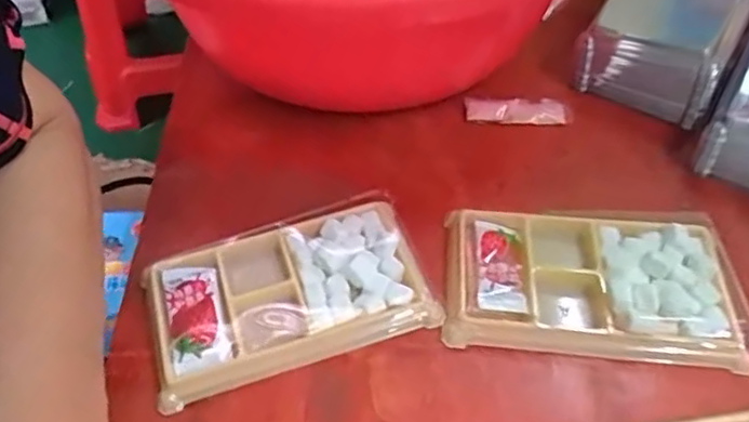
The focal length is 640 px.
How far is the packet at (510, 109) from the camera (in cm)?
40.2
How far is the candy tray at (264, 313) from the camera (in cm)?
31.9
